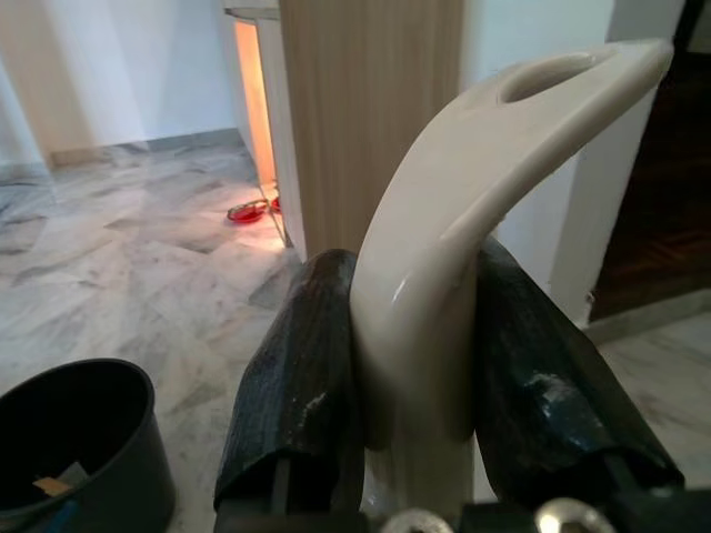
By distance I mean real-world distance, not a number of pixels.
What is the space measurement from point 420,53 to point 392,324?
44.42 inches

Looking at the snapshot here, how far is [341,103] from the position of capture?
1.067 m

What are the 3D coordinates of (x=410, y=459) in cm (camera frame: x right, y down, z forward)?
(0.9, 3.3, 7.4)

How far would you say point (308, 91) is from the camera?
1031mm

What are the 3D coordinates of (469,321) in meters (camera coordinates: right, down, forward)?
(0.017, 0.009, 0.065)

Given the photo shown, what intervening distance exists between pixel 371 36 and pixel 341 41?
0.071m

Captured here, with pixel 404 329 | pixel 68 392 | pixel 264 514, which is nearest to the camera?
pixel 404 329

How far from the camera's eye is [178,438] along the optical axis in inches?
38.53

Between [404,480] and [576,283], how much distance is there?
103.5 cm

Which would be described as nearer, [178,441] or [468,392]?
[468,392]

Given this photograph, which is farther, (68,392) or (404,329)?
(68,392)

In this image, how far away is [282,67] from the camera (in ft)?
3.417

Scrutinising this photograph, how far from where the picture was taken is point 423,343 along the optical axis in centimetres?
6.3

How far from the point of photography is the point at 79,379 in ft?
2.729

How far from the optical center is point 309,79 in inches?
40.07

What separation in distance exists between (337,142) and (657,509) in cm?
109.3

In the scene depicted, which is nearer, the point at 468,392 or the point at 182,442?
the point at 468,392

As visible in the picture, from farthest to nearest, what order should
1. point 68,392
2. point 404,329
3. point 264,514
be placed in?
point 68,392
point 264,514
point 404,329

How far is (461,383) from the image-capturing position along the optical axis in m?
0.068

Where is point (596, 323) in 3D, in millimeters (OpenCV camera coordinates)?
(579, 148, 1071)

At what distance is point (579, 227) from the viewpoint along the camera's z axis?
907mm

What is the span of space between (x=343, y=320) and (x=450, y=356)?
17 mm

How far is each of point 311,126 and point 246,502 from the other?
1058mm
